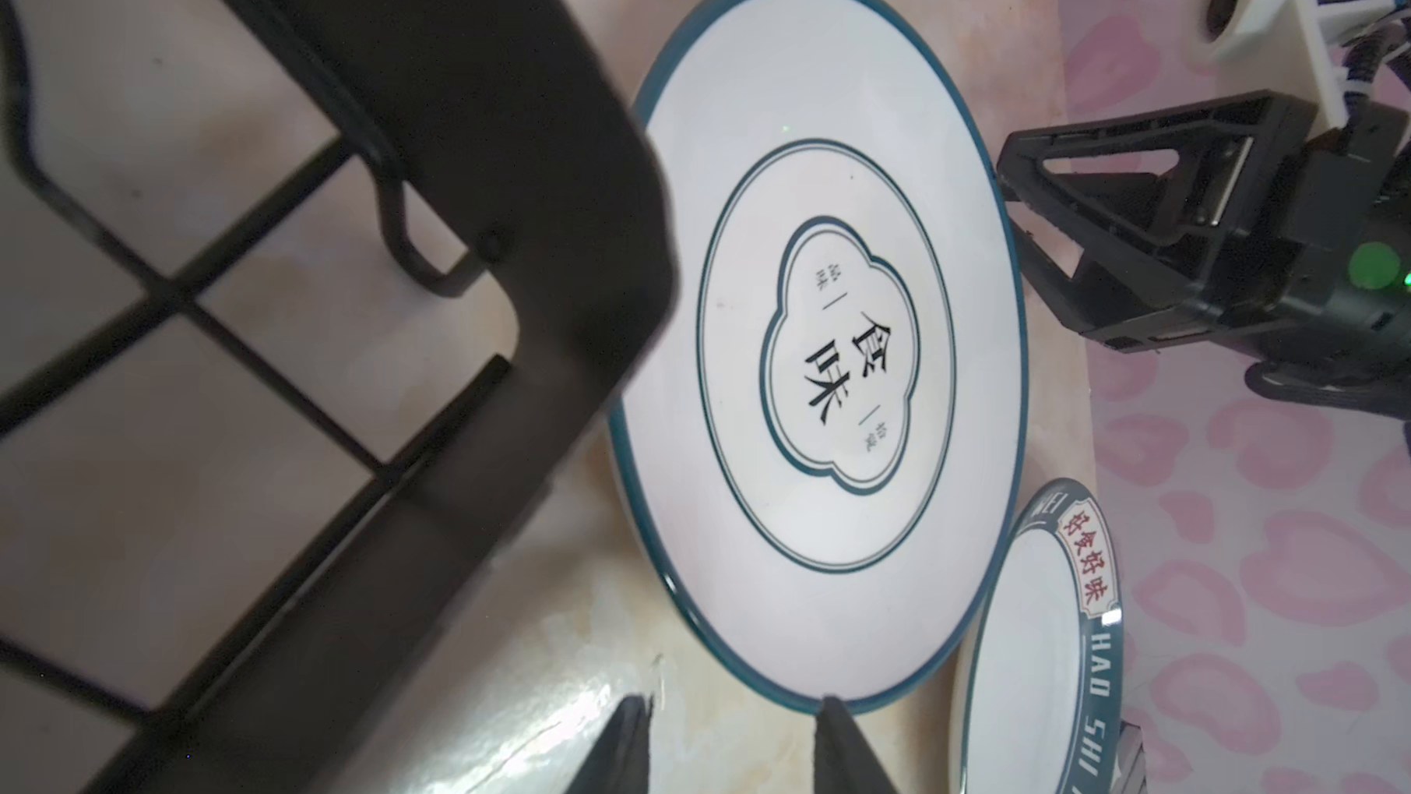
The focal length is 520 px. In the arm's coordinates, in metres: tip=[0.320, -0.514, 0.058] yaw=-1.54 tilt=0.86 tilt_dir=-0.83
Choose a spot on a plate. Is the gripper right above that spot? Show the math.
Plate: pixel (822, 407)
Spot straight below the gripper: (613, 655)
Offset right in the picture ≈ 0.071 m
Offset up in the picture ≈ 0.061 m
Picture right, in the arm's axes = (cos(yaw), sin(yaw)) = (cos(-1.54), sin(-1.54)) = (0.031, -1.000)
Picture up, in the arm's axes = (-sin(yaw), cos(yaw)) = (1.000, 0.031)
Move = offset right * picture right + offset up * picture up = 0.071 * (0.031, -1.000) + 0.061 * (1.000, 0.031) = (0.063, -0.069) m
Goal = tip + move = (0.320, -0.514) + (0.063, -0.069) = (0.383, -0.583) m
Length of the move = sqrt(0.063^2 + (-0.069)^2) = 0.093 m
Lined up (within 0.02 m)? 0.093 >= 0.02, so no
